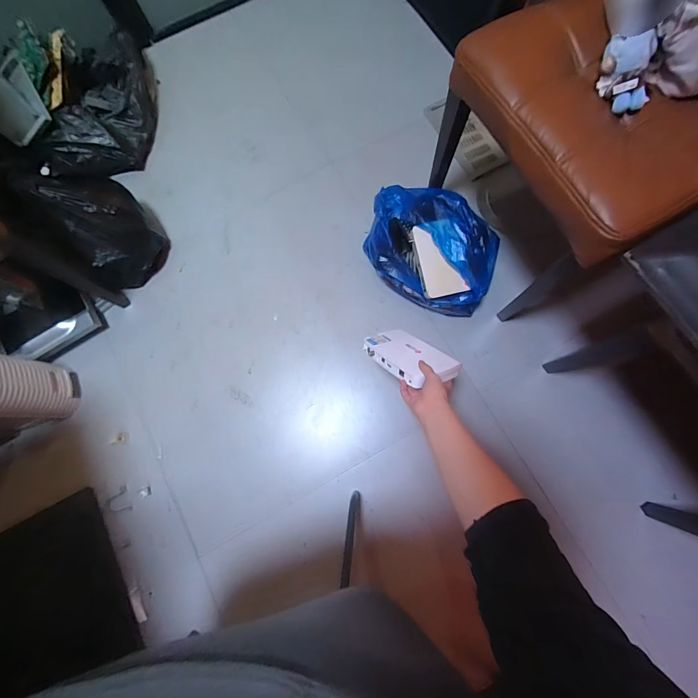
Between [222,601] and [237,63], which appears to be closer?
[222,601]

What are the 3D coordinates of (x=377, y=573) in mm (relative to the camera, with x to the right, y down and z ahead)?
(66, 515, 791)

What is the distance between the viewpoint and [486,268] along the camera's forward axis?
850mm

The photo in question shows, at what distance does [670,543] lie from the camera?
73.2cm

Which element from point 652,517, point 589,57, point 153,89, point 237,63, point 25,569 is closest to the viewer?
point 589,57

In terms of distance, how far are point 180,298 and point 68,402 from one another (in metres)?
0.371

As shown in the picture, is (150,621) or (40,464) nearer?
(150,621)

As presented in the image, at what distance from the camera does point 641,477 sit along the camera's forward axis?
0.781 m

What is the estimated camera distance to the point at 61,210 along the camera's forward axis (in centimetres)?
77.2

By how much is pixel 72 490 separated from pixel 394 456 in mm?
906

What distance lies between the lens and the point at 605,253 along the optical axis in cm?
50.7

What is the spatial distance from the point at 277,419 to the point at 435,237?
1.967ft

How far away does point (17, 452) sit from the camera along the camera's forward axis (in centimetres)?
89.8

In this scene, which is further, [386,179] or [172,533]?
[386,179]

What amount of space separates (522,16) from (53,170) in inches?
38.66

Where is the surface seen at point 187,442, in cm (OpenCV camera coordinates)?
(-41.6, 24.1, 89.1)

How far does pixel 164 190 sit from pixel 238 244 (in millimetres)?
283

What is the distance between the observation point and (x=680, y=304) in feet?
1.380

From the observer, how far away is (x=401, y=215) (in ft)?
2.746

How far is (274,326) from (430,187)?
0.549 meters

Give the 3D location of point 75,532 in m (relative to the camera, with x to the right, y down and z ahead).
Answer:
(-0.758, 0.509, 0.965)

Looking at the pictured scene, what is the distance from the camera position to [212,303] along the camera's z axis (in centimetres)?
94.8

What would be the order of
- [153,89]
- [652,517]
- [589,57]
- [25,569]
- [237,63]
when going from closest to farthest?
[589,57]
[652,517]
[25,569]
[153,89]
[237,63]
